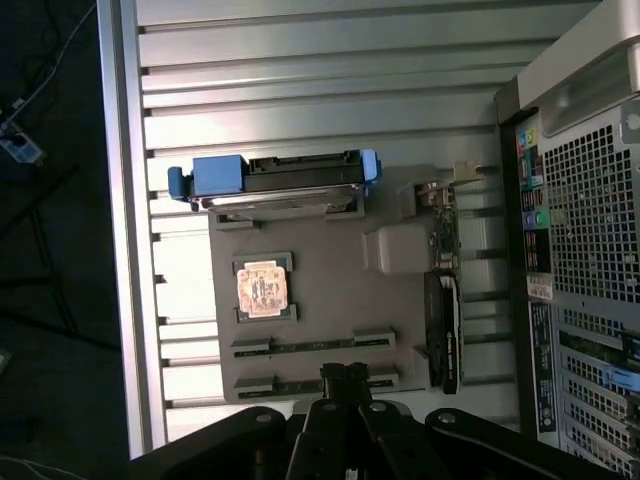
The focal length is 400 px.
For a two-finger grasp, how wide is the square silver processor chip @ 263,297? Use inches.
1.7 inches
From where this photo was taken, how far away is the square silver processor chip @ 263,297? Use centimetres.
35.0 centimetres
